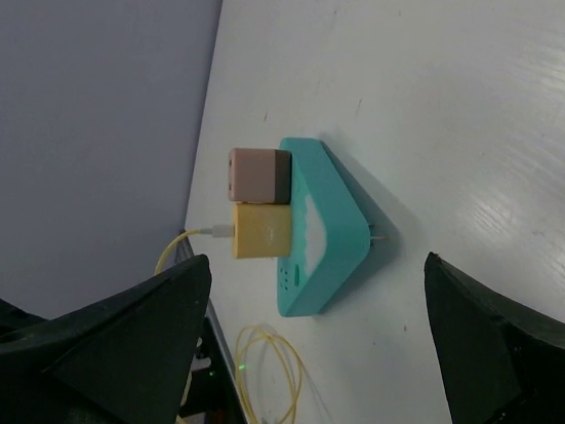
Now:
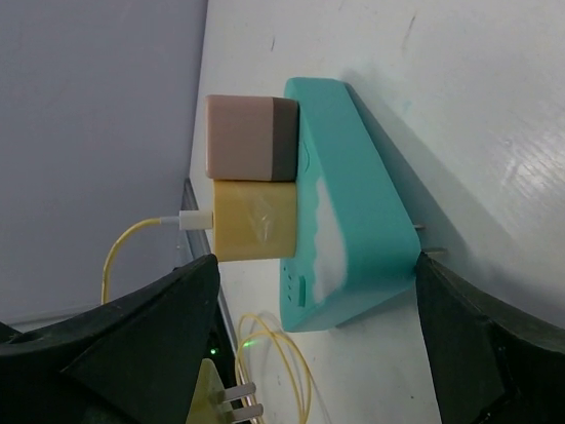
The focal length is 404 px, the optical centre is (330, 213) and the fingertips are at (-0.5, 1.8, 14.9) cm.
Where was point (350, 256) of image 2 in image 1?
[328, 236]
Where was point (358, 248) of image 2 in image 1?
[334, 231]
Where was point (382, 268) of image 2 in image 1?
[349, 244]
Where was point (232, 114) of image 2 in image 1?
[249, 160]
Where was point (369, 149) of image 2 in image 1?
[338, 178]
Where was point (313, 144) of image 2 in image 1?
[302, 176]
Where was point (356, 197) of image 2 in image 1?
[331, 203]
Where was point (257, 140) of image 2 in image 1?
[265, 176]
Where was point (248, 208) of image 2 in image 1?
[259, 221]
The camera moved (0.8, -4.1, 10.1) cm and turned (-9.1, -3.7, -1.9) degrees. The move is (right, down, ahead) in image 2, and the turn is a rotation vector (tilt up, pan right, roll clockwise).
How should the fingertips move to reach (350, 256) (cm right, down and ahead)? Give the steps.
Match in image 1: (328, 236)
Lens distortion: small
Without the rotation = (328, 236) rotated by (9.1, 3.7, 1.9) degrees = (355, 172)
Shift in y = 172 - 256 = -84 px
Pixels from centre = 172 - 213 = -41 px
Depth = (focal length · move down - pixels from centre · move ahead) / shift = (404 · (-4.1) - (-41) · 10.1) / (-84) = (-1656.4 - (-414.1)) / (-84) = -1242.3 / (-84) = 14.8 cm
Right of the camera = (x - centre x) · depth / focal length = (350 - 330) · 14.8 / 404 = 0.7 cm
Down from the camera = (y - centre y) · depth / focal length = (256 - 213) · 14.8 / 404 = 1.6 cm
Offset = (right, down, depth) - fingertips = (0.7, 1.6, 14.8) - (-0.5, 1.8, 14.9) = (1.2, -0.2, -0.1) cm
If I closed now, would that point be between the fingertips? yes
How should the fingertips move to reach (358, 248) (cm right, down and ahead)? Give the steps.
Match in image 1: (334, 231)
Lens distortion: small
Without the rotation = (334, 231) rotated by (9.1, 3.7, 1.9) degrees = (361, 167)
Shift in y = 167 - 248 = -81 px
Pixels from centre = 167 - 213 = -46 px
Depth = (focal length · move down - pixels from centre · move ahead) / shift = (404 · (-4.1) - (-46) · 10.1) / (-81) = (-1656.4 - (-464.6)) / (-81) = -1191.8 / (-81) = 14.7 cm
Right of the camera = (x - centre x) · depth / focal length = (358 - 330) · 14.7 / 404 = 1.0 cm
Down from the camera = (y - centre y) · depth / focal length = (248 - 213) · 14.7 / 404 = 1.3 cm
Offset = (right, down, depth) - fingertips = (1.0, 1.3, 14.7) - (-0.5, 1.8, 14.9) = (1.5, -0.5, -0.2) cm
If I closed now, would that point be between the fingertips? yes
